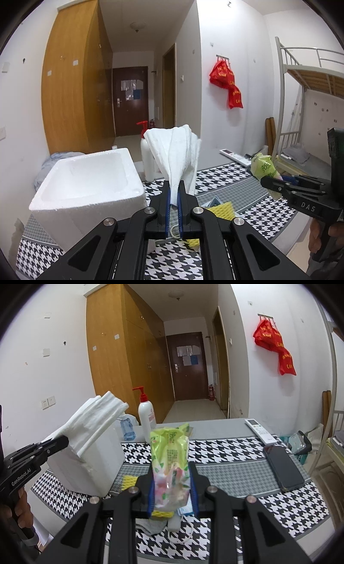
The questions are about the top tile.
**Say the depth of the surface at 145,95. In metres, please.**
3.55

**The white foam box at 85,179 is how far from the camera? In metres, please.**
0.25

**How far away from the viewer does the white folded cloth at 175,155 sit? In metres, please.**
0.14

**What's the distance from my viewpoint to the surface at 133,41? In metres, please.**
2.25

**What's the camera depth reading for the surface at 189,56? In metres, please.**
1.41

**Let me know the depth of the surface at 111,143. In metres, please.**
2.78

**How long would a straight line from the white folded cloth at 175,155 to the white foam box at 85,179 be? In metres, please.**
0.24

